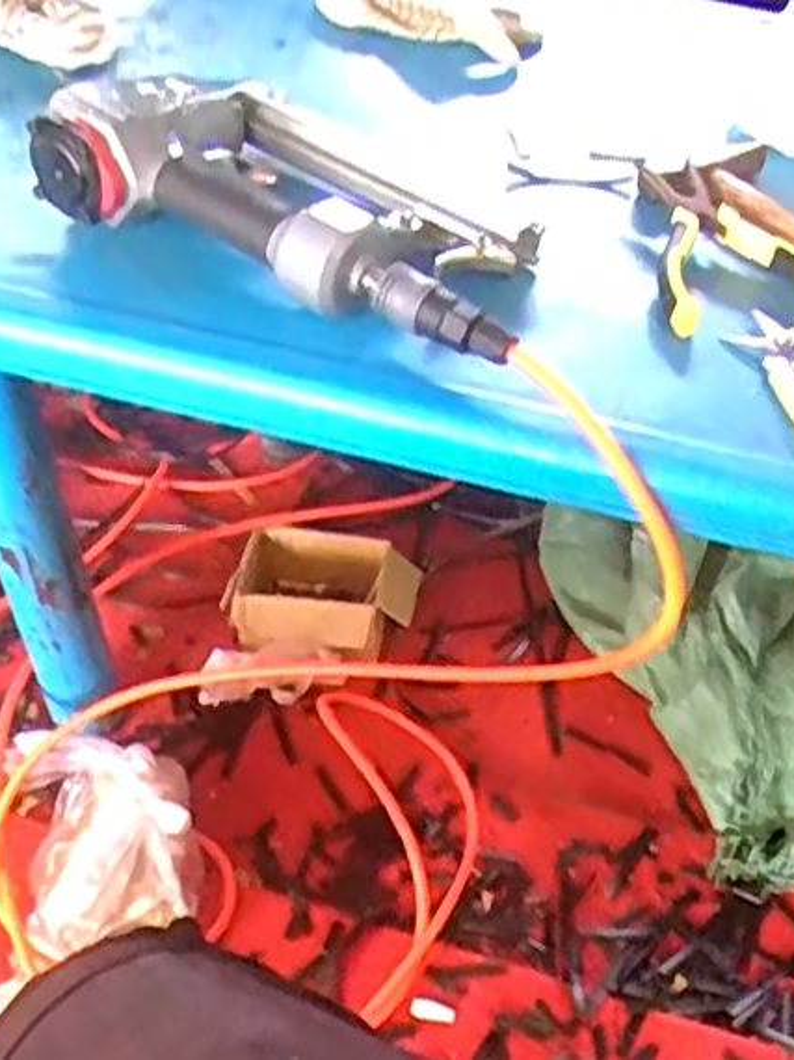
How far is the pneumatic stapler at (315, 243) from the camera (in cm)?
61.9
